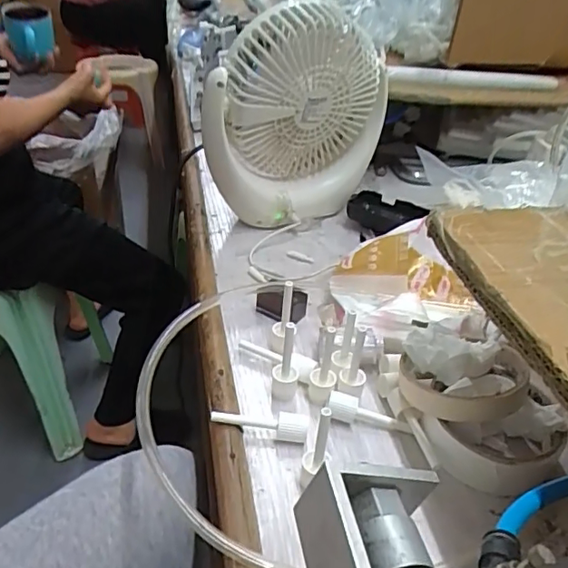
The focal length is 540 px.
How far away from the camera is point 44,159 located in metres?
1.33

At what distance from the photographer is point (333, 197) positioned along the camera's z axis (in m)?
0.61

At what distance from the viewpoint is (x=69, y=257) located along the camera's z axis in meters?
1.02

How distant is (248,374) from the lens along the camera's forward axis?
412 millimetres

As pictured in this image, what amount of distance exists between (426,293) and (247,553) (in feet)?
0.92

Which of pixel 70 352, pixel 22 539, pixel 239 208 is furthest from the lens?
pixel 70 352

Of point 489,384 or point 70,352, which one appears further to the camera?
point 70,352

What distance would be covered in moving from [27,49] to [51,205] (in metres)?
0.28

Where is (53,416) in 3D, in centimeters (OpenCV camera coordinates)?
(-47.7, 27.6, 109.7)

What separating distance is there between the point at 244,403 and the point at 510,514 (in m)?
0.20

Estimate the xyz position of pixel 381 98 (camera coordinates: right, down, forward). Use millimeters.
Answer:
(100, -191, 562)

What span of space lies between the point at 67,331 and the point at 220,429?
4.102 ft

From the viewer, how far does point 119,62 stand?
2.38 meters

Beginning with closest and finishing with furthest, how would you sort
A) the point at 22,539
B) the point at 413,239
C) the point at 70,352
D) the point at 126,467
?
1. the point at 22,539
2. the point at 126,467
3. the point at 413,239
4. the point at 70,352

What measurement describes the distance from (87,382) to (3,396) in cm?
21.5

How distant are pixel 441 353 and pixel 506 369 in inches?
2.33

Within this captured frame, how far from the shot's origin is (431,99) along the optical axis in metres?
0.65

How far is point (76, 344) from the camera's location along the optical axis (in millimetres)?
1439

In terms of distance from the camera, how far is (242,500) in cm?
30.9

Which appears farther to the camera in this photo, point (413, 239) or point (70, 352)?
point (70, 352)

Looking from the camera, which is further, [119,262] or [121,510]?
[119,262]

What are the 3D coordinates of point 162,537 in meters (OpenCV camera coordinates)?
(-0.083, 0.174, 0.361)

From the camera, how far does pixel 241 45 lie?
50.2 centimetres
